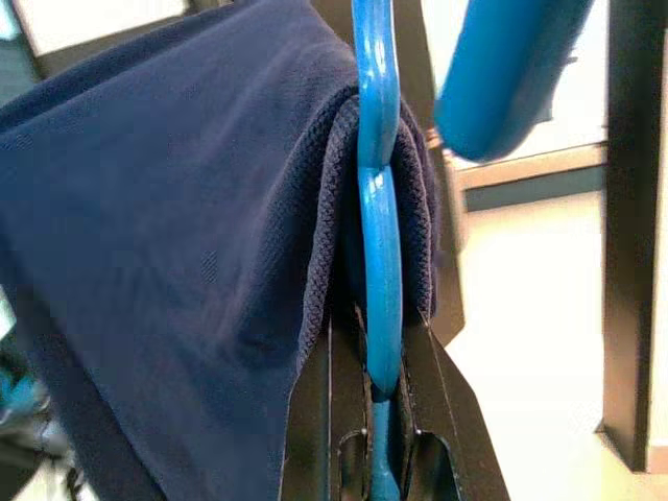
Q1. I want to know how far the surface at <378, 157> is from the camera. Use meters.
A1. Depth: 0.071 m.

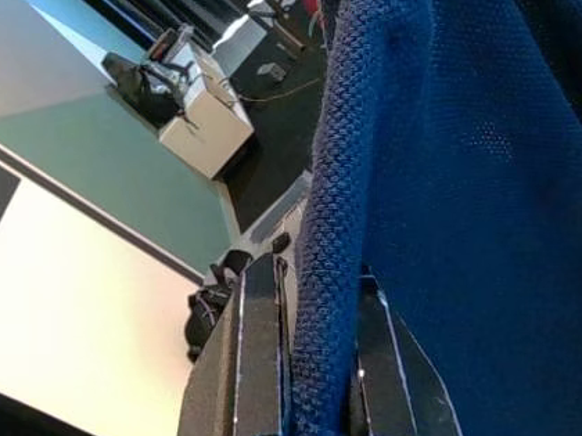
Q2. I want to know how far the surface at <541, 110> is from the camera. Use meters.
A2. Depth: 0.115 m.

